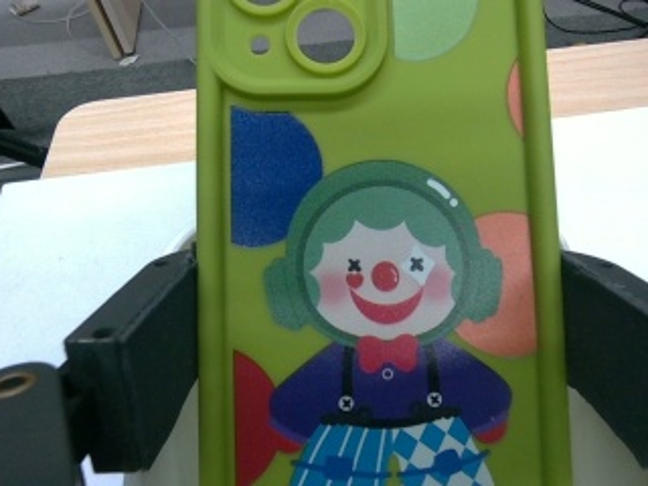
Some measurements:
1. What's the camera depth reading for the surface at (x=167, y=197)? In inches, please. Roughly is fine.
10
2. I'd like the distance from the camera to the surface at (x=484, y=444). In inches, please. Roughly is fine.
3
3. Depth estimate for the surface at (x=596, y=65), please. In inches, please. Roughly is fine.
13
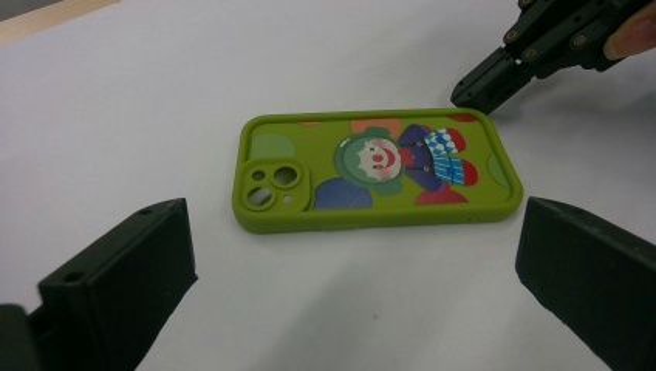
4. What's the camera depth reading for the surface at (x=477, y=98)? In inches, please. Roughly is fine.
8
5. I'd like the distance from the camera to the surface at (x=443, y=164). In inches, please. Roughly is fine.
7
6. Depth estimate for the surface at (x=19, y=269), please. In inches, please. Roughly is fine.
6
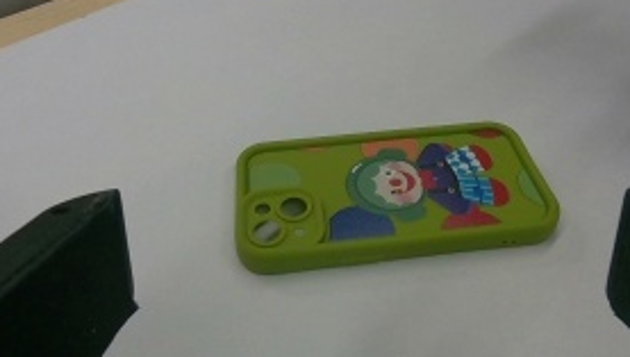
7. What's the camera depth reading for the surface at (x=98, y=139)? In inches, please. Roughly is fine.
12
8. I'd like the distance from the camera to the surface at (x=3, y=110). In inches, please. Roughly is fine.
12
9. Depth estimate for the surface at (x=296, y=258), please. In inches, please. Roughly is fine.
9
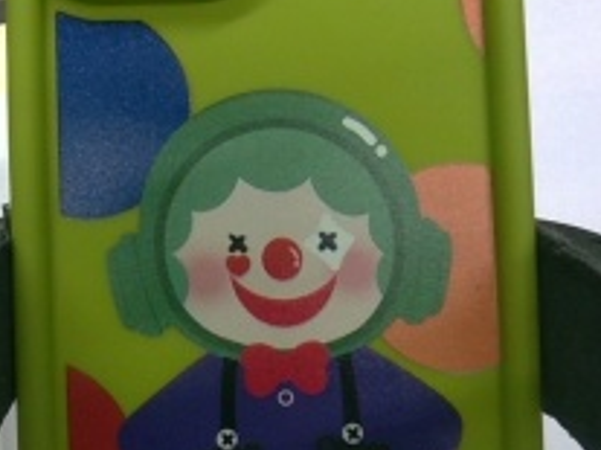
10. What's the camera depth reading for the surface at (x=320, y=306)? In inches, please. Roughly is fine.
3
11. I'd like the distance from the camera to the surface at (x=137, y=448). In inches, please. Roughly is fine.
3
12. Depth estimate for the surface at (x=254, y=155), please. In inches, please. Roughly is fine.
3
